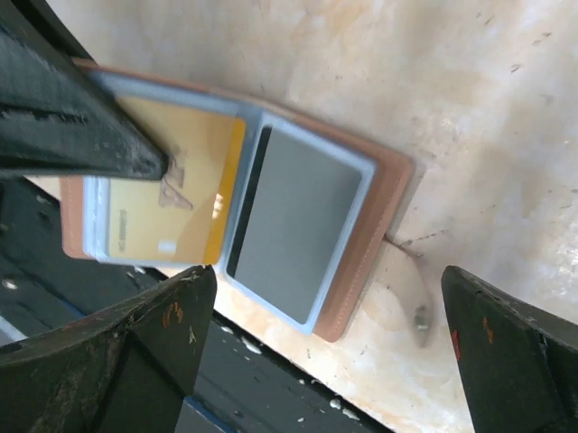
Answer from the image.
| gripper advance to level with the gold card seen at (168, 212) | 0.043 metres |
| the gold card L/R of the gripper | left |
